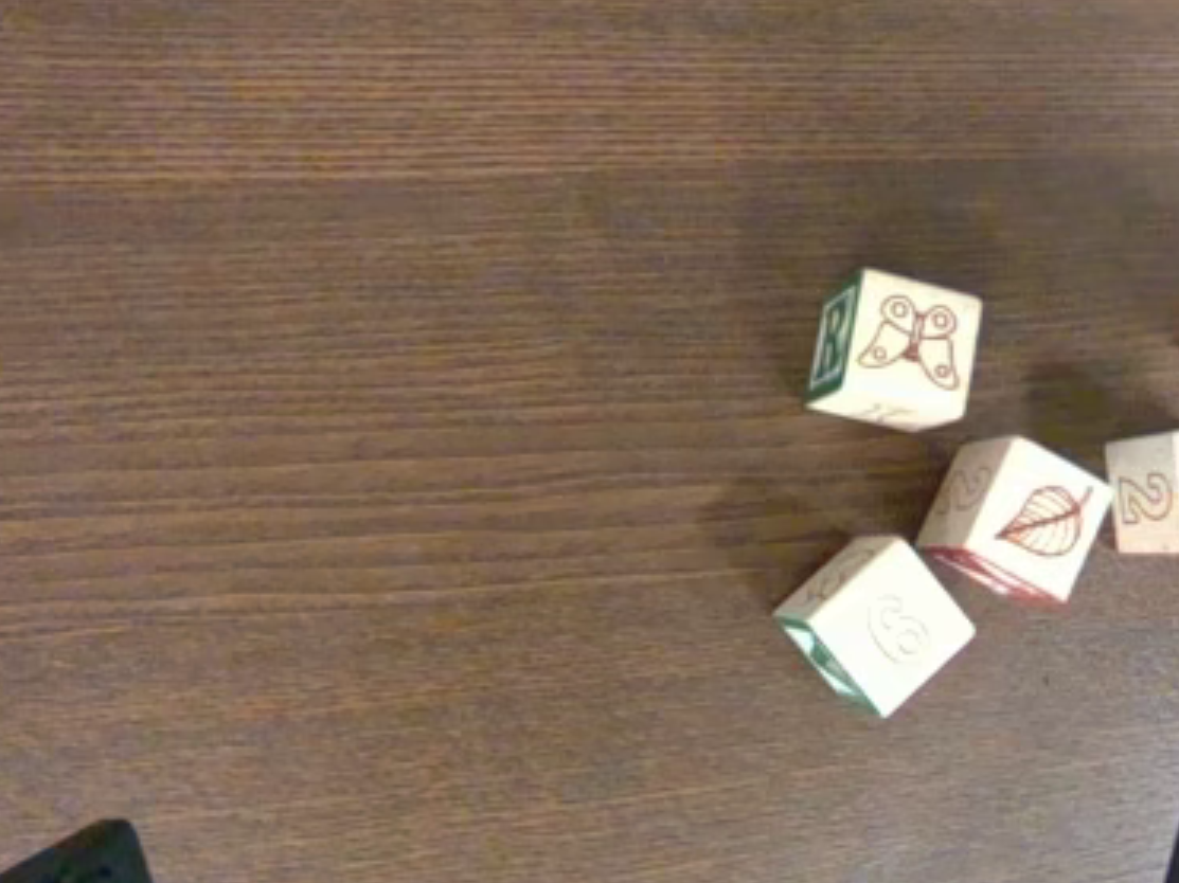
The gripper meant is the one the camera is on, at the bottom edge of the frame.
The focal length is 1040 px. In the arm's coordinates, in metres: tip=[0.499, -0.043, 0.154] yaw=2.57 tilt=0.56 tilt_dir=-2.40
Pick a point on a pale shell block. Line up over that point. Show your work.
Pale shell block: pixel (878, 630)
Where the gripper would land: (560, 698)
Gap right in the picture ≈ 0.071 m
Gap up in the picture ≈ 0.019 m
Picture right, in the arm's axes = (cos(yaw), sin(yaw)) = (cos(2.57), sin(2.57)) = (-0.841, 0.541)
Picture up, in the arm's axes = (-sin(yaw), cos(yaw)) = (-0.541, -0.841)
Move = gap right × picture right + gap up × picture up = 0.071 × (-0.841, 0.541) + 0.019 × (-0.541, -0.841) = (-0.070, 0.022) m
Target = tip + move = (0.499, -0.043) + (-0.070, 0.022) = (0.429, -0.021) m
Length of the move = √((-0.070)² + 0.022²) = 0.073 m
Lined up already (within 0.02 m)? 0.073 ≥ 0.02, so no
